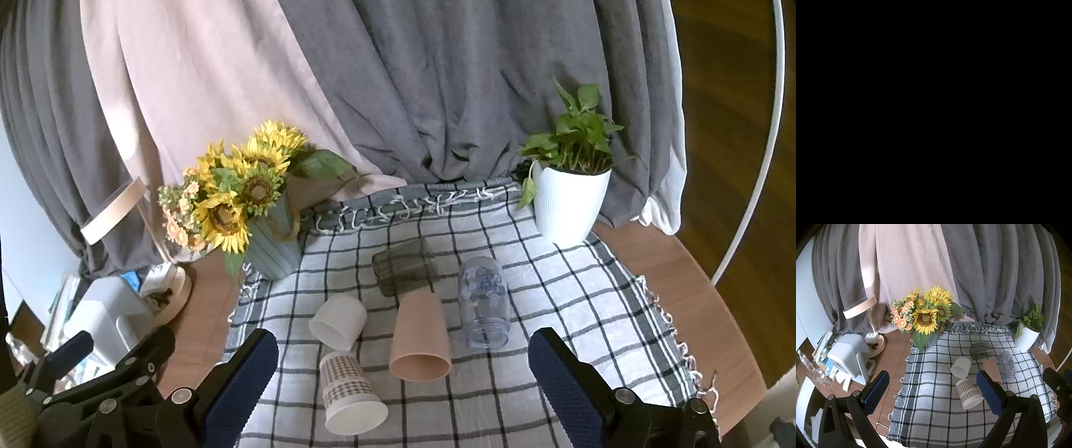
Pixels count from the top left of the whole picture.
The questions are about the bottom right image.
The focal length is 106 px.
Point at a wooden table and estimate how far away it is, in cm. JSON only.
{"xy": [892, 360], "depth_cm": 49.2}
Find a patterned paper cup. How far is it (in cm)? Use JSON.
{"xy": [968, 393], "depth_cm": 28.1}
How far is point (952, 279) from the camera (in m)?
0.508
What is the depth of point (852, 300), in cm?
51.7
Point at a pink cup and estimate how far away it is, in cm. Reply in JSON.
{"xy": [991, 367], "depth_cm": 34.1}
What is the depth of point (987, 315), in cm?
55.6
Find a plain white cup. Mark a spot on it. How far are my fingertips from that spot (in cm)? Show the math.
Where the fingertips would meet: at (932, 368), depth ≈ 13.1 cm
Plain white cup: at (960, 366), depth ≈ 35.7 cm
Forward = object depth - fingertip depth = 35.7 - 13.1 = 22.6 cm
Right of the fingertips ≈ 9.9 cm
Down from the fingertips ≈ 5.7 cm
Total distance = √(forward² + right² + down²) = √(22.6² + 9.9² + 5.7²) = 25.3 cm
